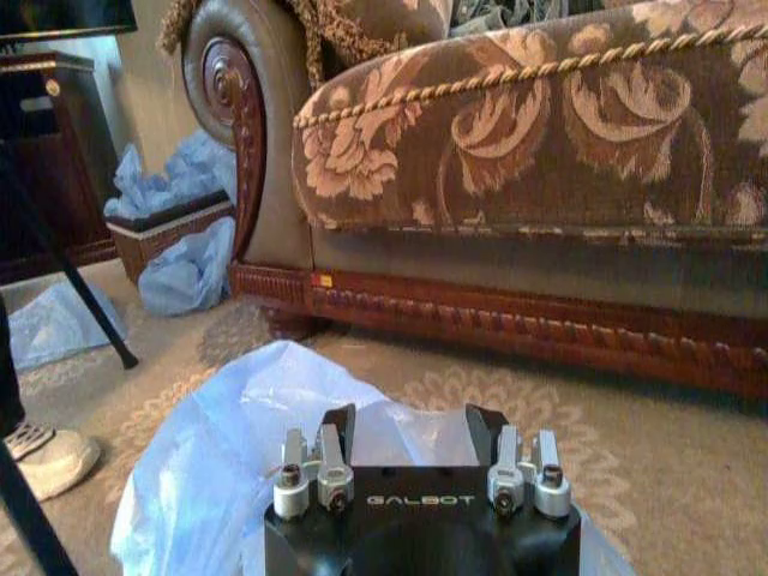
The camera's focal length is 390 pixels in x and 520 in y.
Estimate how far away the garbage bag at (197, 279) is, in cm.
115.9
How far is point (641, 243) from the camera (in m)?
0.509
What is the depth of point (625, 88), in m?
0.467
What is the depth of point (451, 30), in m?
1.054
